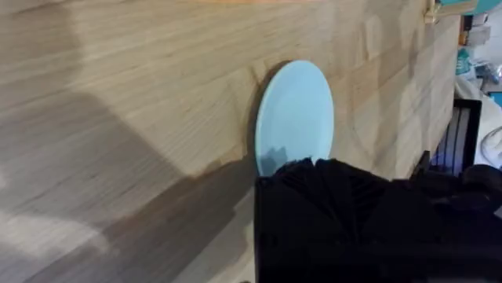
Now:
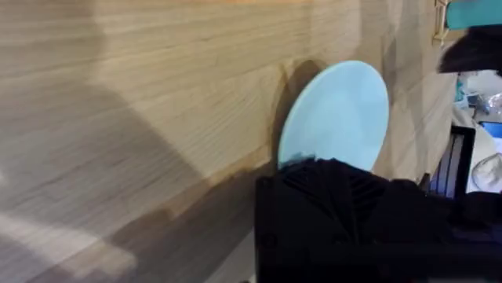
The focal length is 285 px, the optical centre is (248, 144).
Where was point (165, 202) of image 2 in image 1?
[145, 204]
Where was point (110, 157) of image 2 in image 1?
[87, 171]
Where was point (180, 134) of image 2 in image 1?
[153, 143]
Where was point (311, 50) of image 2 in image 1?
[281, 49]
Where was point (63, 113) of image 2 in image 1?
[40, 138]
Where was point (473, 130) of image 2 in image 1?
[479, 102]
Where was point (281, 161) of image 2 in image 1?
[257, 157]
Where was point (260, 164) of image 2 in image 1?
[236, 161]
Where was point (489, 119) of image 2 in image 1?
[497, 89]
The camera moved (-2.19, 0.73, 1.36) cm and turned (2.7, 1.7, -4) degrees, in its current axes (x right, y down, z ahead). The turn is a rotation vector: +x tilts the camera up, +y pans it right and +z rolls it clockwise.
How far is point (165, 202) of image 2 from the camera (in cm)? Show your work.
Match in image 1: (145, 204)
Lens distortion: small
Without the rotation = (145, 204) rotated by (-2.7, -1.7, 4) degrees = (130, 211)
Shift in x = 130 - 165 = -35 px
Pixels from centre = 130 - 248 = -118 px
Depth = (focal length × move right - pixels from centre × move ahead) / shift = (285 × (-2.19) - (-118) × 1.36) / (-35) = (-624.15 - (-160.48)) / (-35) = -463.67 / (-35) = 13.2 cm
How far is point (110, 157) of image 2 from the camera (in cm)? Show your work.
Match in image 1: (87, 171)
Lens distortion: small
Without the rotation = (87, 171) rotated by (-2.7, -1.7, 4) degrees = (73, 173)
Shift in x = 73 - 110 = -37 px
Pixels from centre = 73 - 248 = -175 px
Depth = (focal length × move right - pixels from centre × move ahead) / shift = (285 × (-2.19) - (-175) × 1.36) / (-37) = (-624.15 - (-238)) / (-37) = -386.15 / (-37) = 10.4 cm
